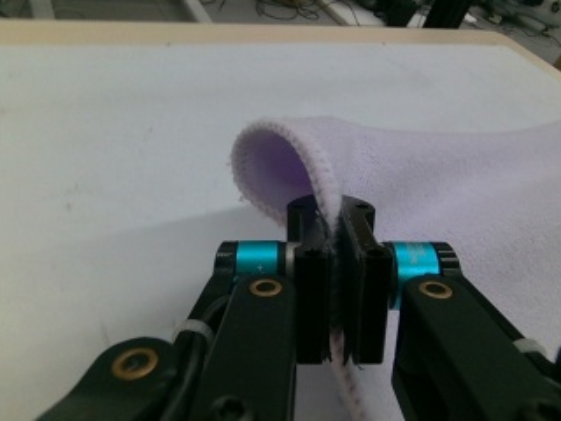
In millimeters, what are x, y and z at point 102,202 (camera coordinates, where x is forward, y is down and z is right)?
(169, -4, -78)

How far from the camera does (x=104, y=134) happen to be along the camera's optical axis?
19.7cm

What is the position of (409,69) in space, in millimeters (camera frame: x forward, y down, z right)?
(333, -125, 114)

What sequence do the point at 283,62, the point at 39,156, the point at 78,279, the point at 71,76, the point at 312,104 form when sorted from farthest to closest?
the point at 283,62 → the point at 312,104 → the point at 71,76 → the point at 39,156 → the point at 78,279

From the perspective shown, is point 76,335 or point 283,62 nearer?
point 76,335

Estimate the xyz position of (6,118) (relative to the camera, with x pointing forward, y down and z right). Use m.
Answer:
(0.189, -0.045, -0.135)

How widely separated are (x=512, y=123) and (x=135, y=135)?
292 mm

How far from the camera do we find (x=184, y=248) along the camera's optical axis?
0.163 meters

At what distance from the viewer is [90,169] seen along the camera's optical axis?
180 millimetres

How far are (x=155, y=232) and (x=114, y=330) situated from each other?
0.147 ft

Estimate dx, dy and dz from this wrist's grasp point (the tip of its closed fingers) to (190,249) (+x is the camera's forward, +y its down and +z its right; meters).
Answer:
(0.050, 0.009, -0.051)

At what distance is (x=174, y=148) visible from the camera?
7.93 inches

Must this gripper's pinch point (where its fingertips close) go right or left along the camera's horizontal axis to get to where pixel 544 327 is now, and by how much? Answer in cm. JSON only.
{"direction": "right", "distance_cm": 11.3}

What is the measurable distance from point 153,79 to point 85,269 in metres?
0.138

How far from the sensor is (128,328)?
0.136m

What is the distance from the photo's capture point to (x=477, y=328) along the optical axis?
0.060m

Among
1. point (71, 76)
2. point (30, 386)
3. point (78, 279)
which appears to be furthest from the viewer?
point (71, 76)

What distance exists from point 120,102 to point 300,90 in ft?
0.392

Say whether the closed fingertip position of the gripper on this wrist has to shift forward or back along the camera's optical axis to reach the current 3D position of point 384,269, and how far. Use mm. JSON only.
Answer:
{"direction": "back", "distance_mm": 35}

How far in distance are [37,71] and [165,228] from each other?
13.5 centimetres

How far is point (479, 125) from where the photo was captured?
0.967 feet

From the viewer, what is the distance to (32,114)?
0.195 metres

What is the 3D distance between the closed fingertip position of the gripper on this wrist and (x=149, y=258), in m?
0.079

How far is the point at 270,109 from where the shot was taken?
24.4 centimetres

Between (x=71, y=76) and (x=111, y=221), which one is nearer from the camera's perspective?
(x=111, y=221)

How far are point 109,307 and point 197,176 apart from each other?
7.7cm
